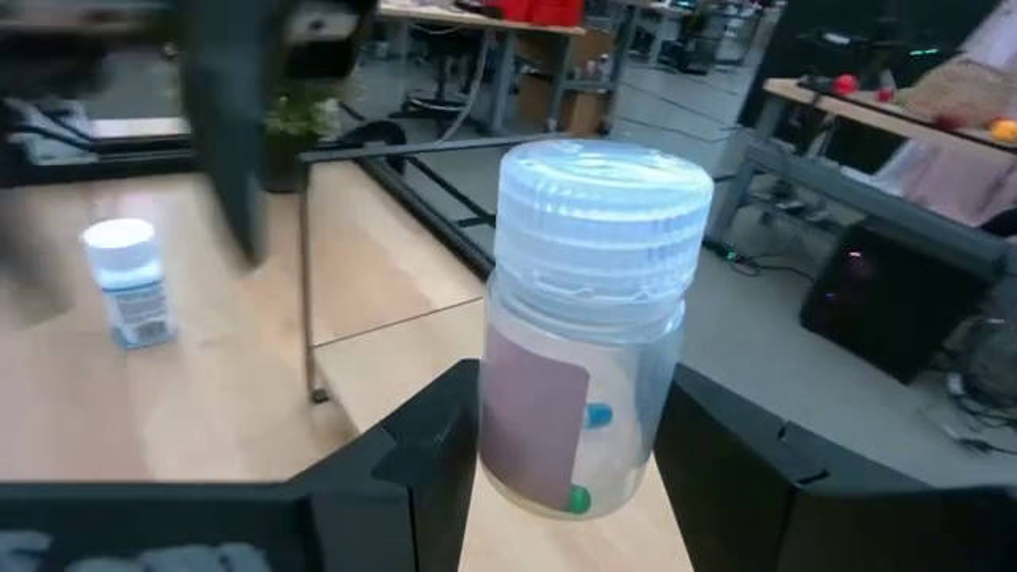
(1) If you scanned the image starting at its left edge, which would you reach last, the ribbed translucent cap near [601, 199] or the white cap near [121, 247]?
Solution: The ribbed translucent cap.
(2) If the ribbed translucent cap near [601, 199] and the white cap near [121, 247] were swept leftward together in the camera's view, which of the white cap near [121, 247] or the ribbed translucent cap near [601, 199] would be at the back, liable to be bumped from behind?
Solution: The ribbed translucent cap.
